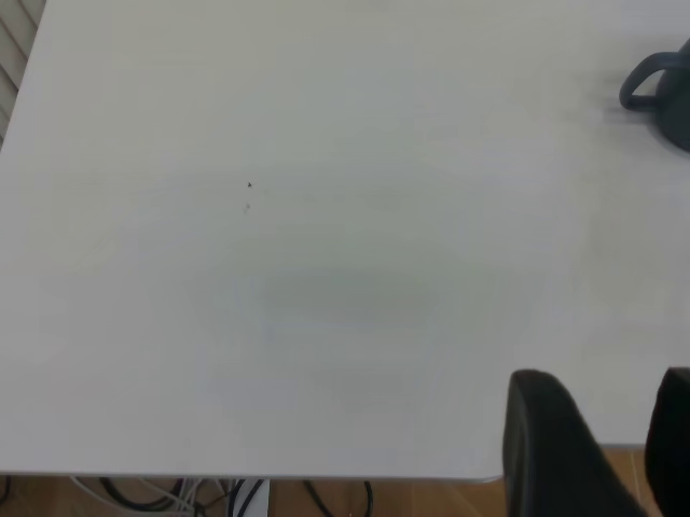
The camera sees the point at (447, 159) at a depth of 56.3 cm.
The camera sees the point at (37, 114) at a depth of 59.8 cm.
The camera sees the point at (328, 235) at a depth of 53.3 cm.
